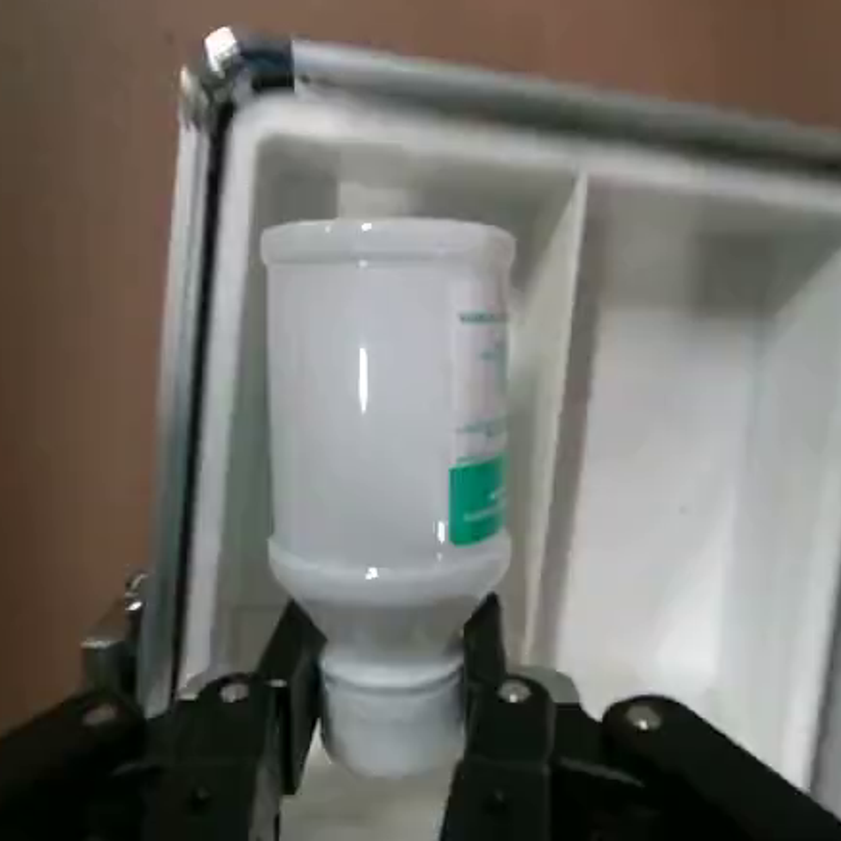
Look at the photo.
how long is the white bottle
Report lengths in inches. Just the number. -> 3.9
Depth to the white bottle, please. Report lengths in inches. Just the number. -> 4.8
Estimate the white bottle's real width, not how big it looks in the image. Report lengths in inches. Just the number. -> 1.7
